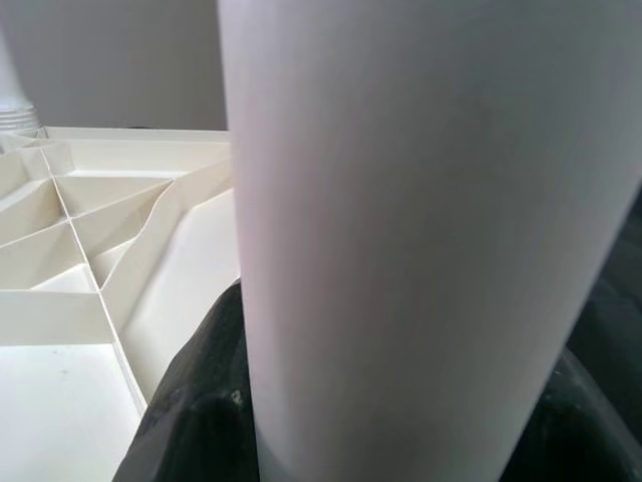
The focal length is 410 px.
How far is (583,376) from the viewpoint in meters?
0.06

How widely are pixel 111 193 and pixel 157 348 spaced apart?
21.0 cm

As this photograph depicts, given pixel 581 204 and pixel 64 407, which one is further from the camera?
pixel 64 407

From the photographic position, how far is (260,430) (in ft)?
0.20

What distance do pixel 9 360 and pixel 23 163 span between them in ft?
0.95

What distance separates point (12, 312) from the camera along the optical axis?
0.20 metres

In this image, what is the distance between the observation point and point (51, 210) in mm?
342

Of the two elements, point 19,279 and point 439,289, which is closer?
point 439,289

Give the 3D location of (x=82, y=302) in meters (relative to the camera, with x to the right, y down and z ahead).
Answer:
(-0.128, 0.035, 0.216)

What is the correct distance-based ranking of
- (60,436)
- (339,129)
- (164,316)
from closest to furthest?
(339,129), (60,436), (164,316)

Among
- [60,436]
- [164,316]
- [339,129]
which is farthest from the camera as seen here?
[164,316]

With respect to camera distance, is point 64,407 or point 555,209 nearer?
point 555,209

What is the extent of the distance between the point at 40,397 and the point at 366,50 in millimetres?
200

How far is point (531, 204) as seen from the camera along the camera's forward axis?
47 millimetres

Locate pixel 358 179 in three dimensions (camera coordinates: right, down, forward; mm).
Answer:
(4, -7, 47)

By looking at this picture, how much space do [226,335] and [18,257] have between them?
25.9cm

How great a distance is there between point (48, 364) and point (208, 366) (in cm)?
17.6

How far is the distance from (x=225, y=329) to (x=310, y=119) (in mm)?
39

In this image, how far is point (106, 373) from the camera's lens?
189 mm

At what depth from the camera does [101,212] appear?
31.4 centimetres

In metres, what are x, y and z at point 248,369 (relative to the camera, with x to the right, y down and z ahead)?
(-0.011, 0.020, 0.062)

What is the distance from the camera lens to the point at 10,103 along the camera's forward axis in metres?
0.44

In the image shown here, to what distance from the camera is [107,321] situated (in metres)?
0.21
